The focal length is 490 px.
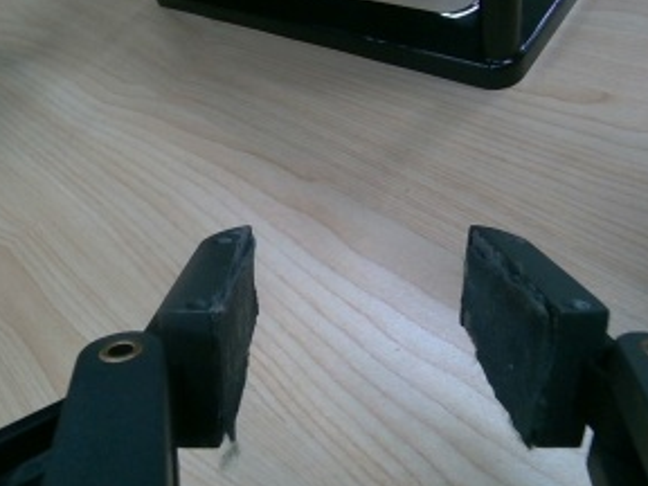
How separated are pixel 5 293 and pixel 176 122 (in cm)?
12.4

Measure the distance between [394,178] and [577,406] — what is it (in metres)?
0.144

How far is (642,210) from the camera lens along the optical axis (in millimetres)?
171

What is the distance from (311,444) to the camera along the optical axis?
0.535 feet

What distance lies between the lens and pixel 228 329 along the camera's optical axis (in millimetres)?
80

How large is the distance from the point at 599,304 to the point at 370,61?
20.7 centimetres

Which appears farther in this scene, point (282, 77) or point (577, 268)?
point (282, 77)

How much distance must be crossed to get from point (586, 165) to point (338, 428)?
5.28 inches

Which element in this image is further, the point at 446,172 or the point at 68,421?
the point at 446,172

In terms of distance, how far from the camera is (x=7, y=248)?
0.257 m

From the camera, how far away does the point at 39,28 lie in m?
0.380

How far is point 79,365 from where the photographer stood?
0.222 ft

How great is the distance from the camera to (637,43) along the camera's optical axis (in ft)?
0.685

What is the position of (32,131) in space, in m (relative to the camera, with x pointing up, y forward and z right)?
(0.071, 0.307, -0.186)

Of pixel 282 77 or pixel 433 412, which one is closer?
pixel 433 412

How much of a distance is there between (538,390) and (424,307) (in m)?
0.100

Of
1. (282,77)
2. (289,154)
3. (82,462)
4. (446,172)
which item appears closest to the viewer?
(82,462)

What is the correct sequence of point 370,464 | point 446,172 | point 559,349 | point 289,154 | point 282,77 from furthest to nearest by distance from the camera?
point 282,77
point 289,154
point 446,172
point 370,464
point 559,349

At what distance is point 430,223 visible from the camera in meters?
0.193

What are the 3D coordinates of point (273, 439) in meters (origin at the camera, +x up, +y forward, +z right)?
(-0.067, 0.167, -0.017)

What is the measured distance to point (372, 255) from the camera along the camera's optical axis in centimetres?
19.3

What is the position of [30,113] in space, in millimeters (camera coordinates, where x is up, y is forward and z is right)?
(86, 318, -194)
